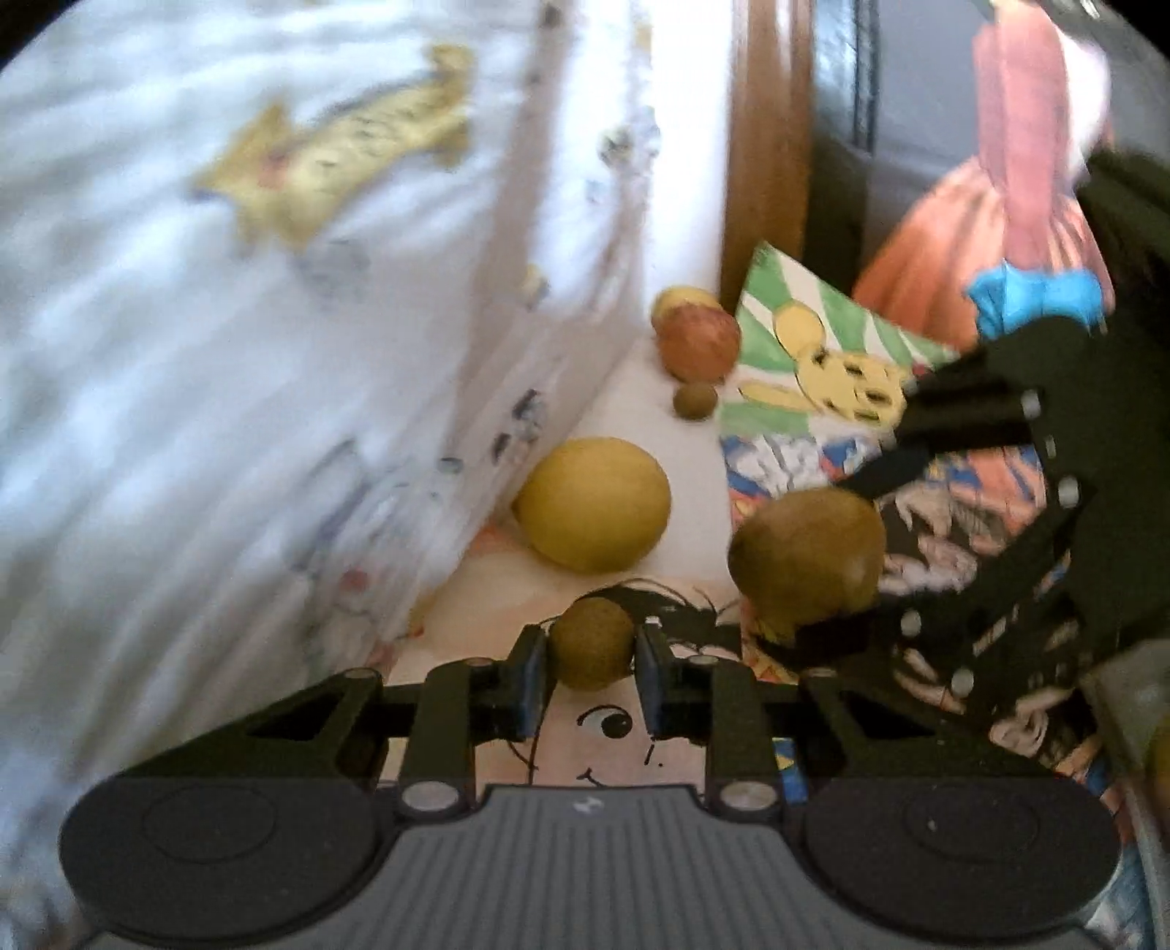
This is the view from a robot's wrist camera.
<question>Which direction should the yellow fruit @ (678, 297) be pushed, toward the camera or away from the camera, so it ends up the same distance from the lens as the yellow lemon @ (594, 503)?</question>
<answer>toward the camera</answer>
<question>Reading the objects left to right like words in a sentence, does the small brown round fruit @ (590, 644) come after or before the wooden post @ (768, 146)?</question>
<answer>before</answer>
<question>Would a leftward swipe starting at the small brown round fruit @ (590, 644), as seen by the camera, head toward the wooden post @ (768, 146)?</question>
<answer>no</answer>
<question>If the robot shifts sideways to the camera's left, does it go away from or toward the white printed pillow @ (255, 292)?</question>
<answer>toward</answer>
